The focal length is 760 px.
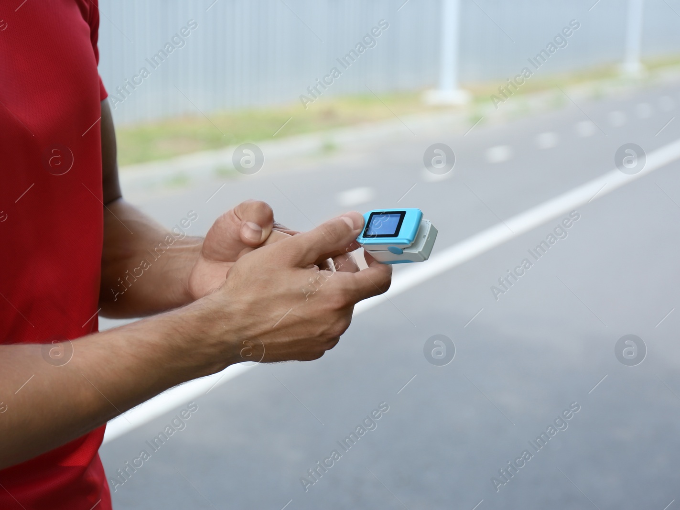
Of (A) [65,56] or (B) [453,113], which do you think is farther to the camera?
(B) [453,113]

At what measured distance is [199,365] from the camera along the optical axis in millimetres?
1420

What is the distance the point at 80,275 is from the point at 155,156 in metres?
8.75

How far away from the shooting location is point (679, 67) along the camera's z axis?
979 inches

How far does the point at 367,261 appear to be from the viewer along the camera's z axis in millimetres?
1773

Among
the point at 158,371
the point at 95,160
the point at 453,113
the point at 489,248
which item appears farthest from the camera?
the point at 453,113

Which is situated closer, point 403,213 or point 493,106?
point 403,213

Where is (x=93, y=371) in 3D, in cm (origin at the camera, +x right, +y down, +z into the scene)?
(-41, 19, 127)

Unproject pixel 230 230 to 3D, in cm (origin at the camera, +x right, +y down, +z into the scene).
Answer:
(-26, -6, 180)

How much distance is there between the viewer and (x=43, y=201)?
1.46 m

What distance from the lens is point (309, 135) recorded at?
38.9 feet

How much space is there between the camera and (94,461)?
166 cm

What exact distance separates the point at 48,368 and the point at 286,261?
0.51 meters

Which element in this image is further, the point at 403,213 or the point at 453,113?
the point at 453,113

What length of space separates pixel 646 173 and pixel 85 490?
9131 mm

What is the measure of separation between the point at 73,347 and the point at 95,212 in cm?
38

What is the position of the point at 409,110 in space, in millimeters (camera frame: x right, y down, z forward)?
(1349, -2799, 14774)

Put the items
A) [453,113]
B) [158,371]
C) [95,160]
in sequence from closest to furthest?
1. [158,371]
2. [95,160]
3. [453,113]

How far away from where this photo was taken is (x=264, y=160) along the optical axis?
10248 mm

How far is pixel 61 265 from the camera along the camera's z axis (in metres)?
1.50

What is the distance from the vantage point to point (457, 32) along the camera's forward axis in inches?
615

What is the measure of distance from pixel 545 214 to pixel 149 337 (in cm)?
671

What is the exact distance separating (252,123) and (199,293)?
10.9m
